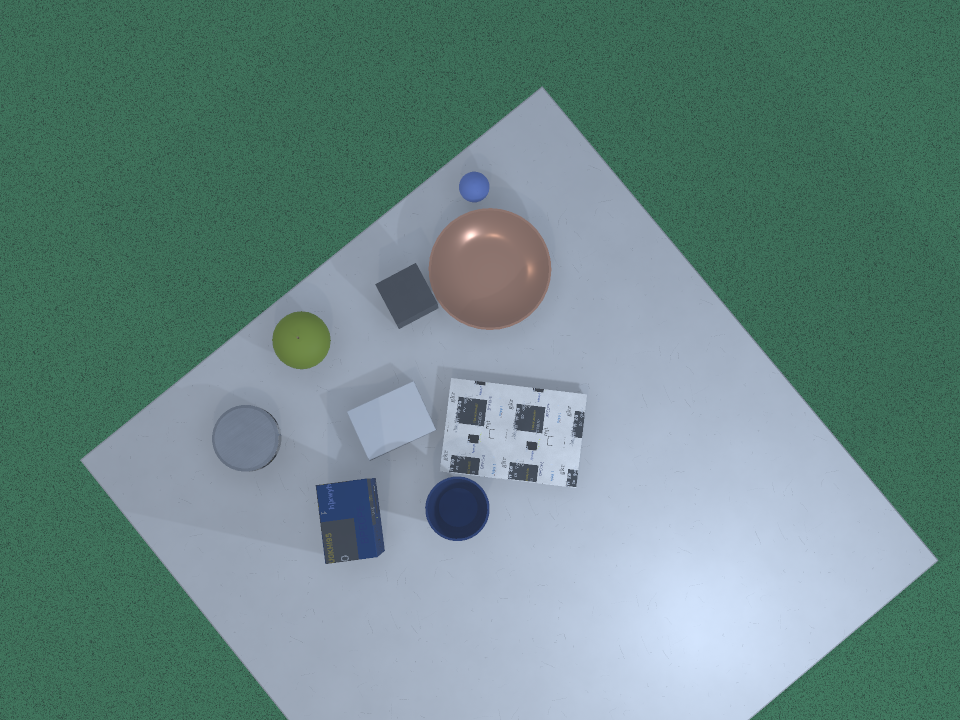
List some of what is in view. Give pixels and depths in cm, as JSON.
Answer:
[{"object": "block", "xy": [407, 295], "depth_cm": 195.2}, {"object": "box", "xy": [350, 520], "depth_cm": 183.4}]

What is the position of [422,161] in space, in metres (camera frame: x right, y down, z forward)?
(-0.099, -0.340, 2.645)

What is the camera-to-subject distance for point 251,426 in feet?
6.44

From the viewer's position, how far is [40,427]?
8.561 ft

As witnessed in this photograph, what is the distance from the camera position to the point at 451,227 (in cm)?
198.6

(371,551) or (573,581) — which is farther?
(573,581)

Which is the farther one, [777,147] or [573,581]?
[777,147]

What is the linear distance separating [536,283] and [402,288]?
176 millimetres

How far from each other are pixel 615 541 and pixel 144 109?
1.20 meters

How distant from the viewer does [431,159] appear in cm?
264.6

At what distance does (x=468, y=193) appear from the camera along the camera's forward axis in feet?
6.52

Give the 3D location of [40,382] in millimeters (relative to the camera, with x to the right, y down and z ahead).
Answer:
(-744, 38, 2615)

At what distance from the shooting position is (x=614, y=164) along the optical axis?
2.65 metres

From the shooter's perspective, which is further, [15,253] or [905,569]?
[15,253]

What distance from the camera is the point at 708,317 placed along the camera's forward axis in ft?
6.60

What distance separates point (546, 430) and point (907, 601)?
3.063 ft

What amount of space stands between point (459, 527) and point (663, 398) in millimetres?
312

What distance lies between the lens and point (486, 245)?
6.603ft
